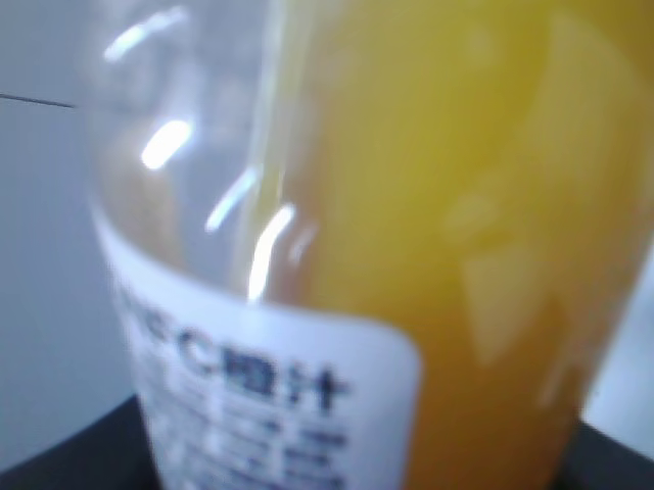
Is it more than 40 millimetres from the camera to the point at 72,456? Yes.
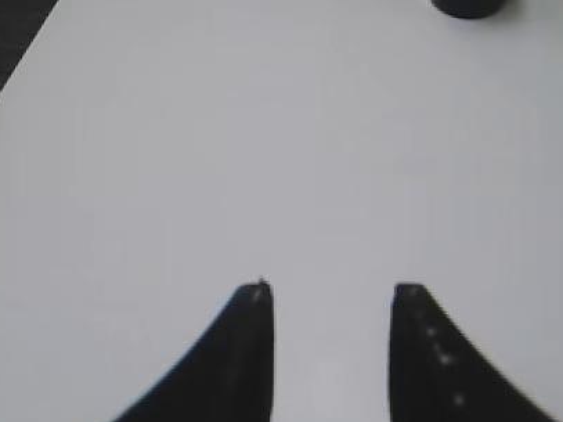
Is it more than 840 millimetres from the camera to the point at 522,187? No.
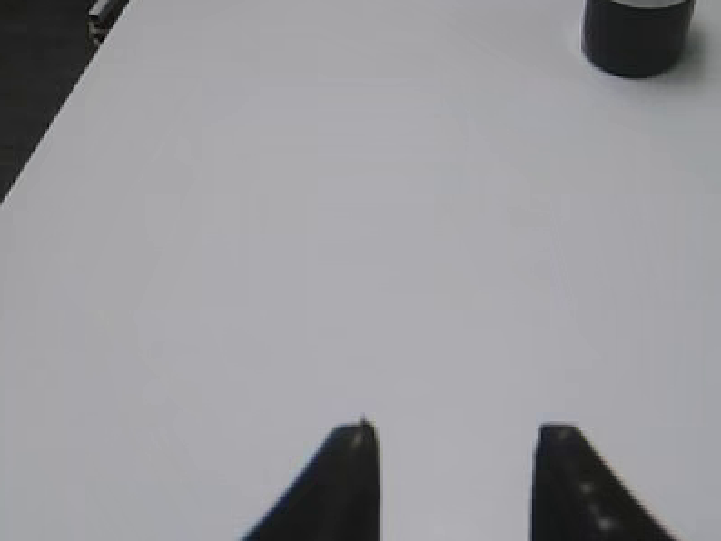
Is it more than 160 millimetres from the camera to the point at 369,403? Yes.
